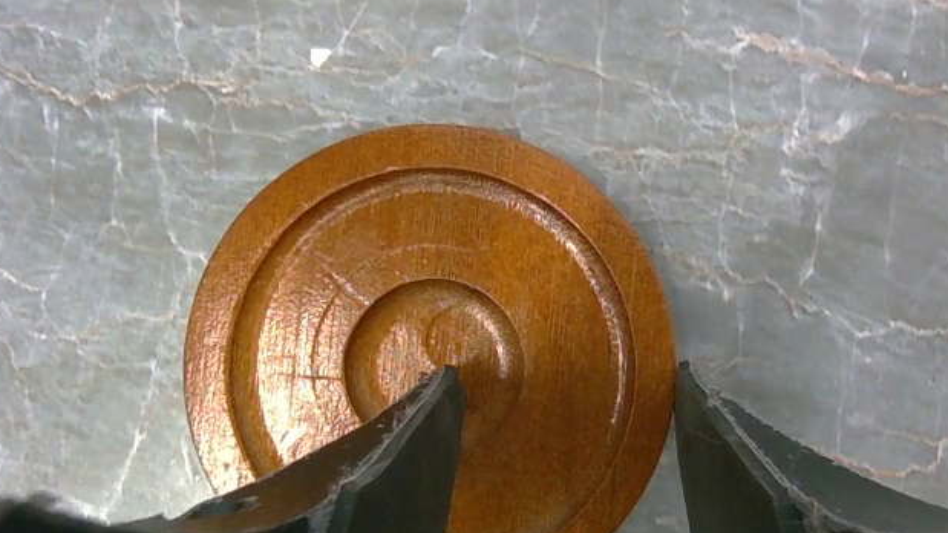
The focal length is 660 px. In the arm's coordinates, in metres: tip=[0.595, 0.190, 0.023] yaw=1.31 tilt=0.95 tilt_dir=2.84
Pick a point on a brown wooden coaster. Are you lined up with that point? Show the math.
Brown wooden coaster: at (431, 251)
Where the gripper would land, going straight down: (566, 382)
Error right in the picture ≈ -0.032 m
Error up in the picture ≈ 0.030 m
Picture right, in the arm's axes = (cos(yaw), sin(yaw)) = (cos(1.31), sin(1.31)) = (0.258, 0.966)
Picture up, in the arm's axes = (-sin(yaw), cos(yaw)) = (-0.966, 0.258)
Move = error right * picture right + error up * picture up = -0.032 * (0.258, 0.966) + 0.030 * (-0.966, 0.258) = (-0.037, -0.023) m
New position = tip + move = (0.595, 0.190) + (-0.037, -0.023) = (0.558, 0.167) m
Length of the move = sqrt((-0.037)^2 + (-0.023)^2) = 0.044 m
Lined up (within 0.02 m)? 0.044 >= 0.02, so no
